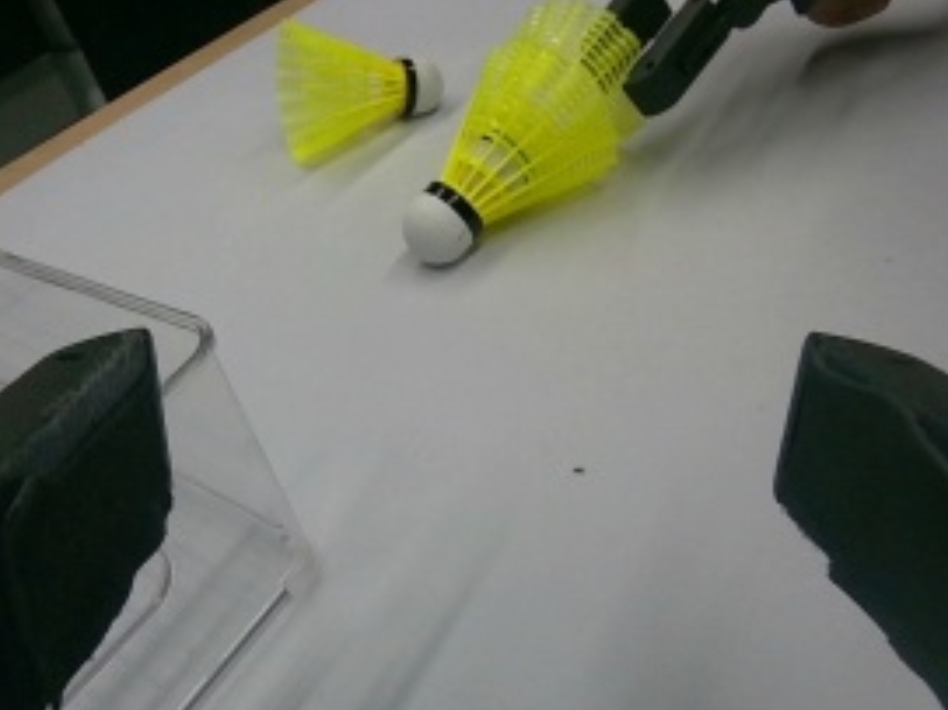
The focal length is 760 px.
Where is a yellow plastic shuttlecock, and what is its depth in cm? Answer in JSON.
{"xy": [355, 89], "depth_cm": 35.7}
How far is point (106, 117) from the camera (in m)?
0.527
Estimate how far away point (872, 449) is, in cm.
7.7
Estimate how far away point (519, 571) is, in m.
0.187
